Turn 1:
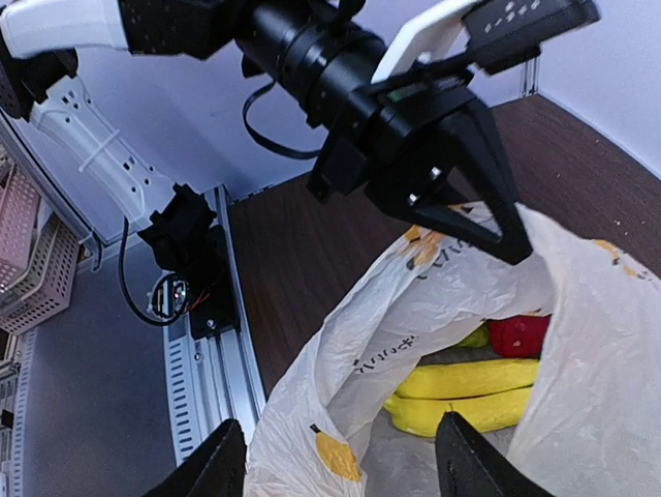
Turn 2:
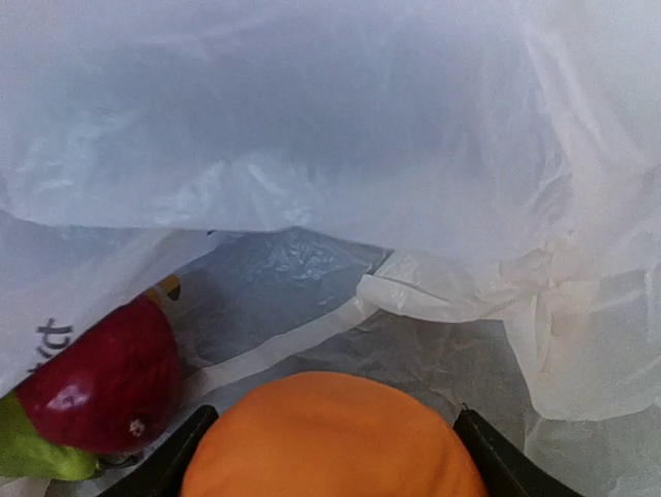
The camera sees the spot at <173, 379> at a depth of 11 centimeters.
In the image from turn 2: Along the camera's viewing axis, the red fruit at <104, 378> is 9 centimeters out.
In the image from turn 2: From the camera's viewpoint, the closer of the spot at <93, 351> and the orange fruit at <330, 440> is the orange fruit at <330, 440>.
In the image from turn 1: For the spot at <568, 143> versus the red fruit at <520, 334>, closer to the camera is the red fruit at <520, 334>.
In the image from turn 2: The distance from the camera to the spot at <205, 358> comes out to 14 centimeters.
